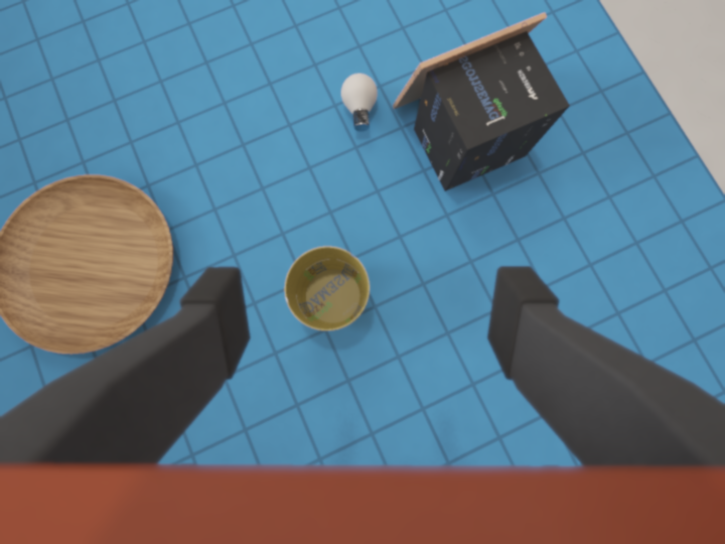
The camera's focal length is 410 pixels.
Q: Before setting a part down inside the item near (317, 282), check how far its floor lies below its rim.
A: 0.064 m
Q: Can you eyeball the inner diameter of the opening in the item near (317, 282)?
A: 0.069 m
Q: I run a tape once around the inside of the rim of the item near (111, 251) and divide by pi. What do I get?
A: 0.172 m
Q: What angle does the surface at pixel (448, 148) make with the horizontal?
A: 90°
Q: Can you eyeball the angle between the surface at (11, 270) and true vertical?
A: 53°
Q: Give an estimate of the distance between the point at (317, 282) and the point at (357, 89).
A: 0.198 m
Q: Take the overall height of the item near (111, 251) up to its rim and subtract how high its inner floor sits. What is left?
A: 0.018 m
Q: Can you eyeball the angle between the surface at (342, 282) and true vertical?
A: 90°
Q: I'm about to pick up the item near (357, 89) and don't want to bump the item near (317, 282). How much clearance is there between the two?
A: 0.141 m
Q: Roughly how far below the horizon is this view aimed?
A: 81°
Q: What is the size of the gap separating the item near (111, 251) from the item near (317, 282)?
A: 0.126 m
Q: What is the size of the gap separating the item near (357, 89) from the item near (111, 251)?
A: 0.212 m
